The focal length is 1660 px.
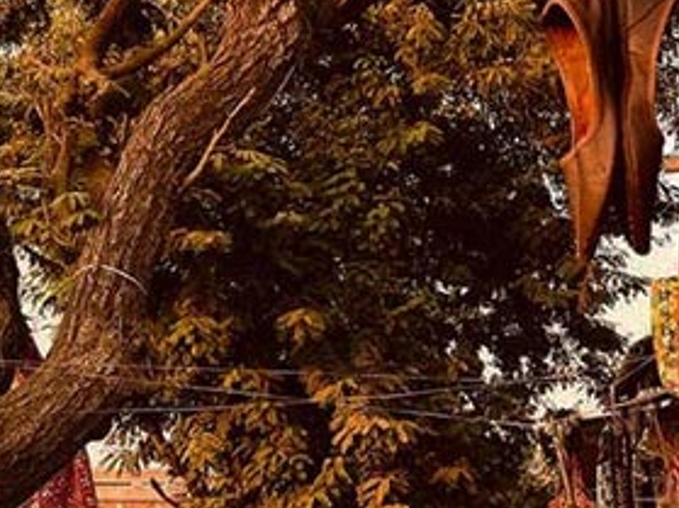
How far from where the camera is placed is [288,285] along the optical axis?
16.7 m

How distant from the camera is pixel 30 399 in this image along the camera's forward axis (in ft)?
26.4

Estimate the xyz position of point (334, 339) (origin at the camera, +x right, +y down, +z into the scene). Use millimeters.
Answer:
(-52, 832, 16343)

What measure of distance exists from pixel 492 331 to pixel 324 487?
11.6ft

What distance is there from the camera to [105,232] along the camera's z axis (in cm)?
860

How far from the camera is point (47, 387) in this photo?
8102mm

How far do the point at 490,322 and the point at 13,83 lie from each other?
19.1 feet

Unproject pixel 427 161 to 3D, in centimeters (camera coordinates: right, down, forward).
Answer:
(89, -96, 1764)

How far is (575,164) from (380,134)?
1246 centimetres

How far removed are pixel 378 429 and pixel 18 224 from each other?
3942 millimetres

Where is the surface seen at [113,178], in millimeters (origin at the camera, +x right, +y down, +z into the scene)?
(-1197, -403, 8777)

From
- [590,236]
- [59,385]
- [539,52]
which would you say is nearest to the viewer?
[590,236]

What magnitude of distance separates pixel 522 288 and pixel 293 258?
2663 mm

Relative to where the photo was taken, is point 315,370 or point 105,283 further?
point 315,370

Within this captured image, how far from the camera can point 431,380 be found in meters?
16.1

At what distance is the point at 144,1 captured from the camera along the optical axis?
38.3 ft

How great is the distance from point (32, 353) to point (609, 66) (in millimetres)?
5625

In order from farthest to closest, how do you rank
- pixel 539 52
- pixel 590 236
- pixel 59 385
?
pixel 539 52 → pixel 59 385 → pixel 590 236

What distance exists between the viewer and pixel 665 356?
5792 millimetres

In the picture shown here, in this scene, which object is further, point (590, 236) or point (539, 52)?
point (539, 52)

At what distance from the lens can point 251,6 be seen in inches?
353

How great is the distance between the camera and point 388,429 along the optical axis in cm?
1540
